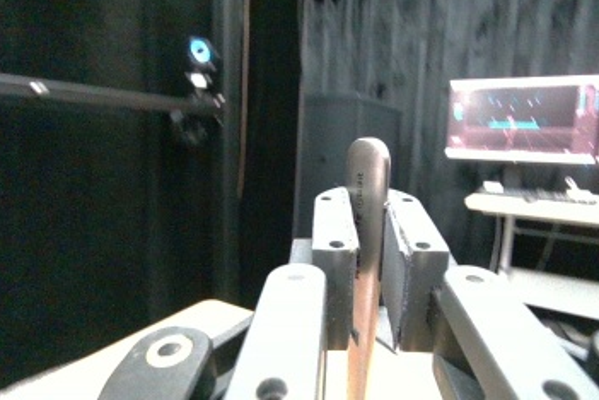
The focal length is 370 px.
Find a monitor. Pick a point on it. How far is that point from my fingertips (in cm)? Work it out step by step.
Where the fingertips would meet: pixel (361, 216), depth ≈ 11.2 cm
Monitor: pixel (523, 120), depth ≈ 161.1 cm
Ahead = object depth - fingertip depth = 161.1 - 11.2 = 149.9 cm
Right of the fingertips ≈ 82.3 cm
Down from the fingertips ≈ -33.0 cm
Distance = √(ahead² + right² + down²) = √(149.9² + 82.3² + (-33.0)²) = 174.2 cm
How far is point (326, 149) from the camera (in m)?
1.61
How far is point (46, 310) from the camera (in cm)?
108.3
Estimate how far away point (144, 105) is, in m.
1.19
